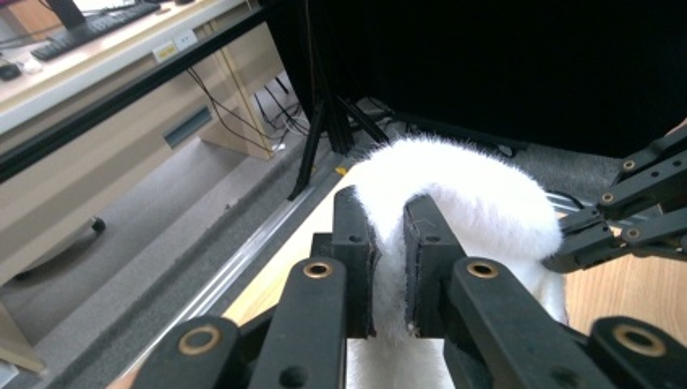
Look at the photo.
- Are the camera and point <39, 203> separated by more than 0.6 meters?
= Yes
- Next: point <177, 313> or point <639, 211>, which is closer to the camera?
= point <639, 211>
- I'd like to know the distance between point <307, 114> and point <639, 211>. In m, please. Just the number.
= 1.44
- Out of point <307, 114> and point <661, 303>, which one is the farther away?
= point <307, 114>
- Checking: how far is point <571, 183> from my camera right now, in m? Just the number.
= 1.24
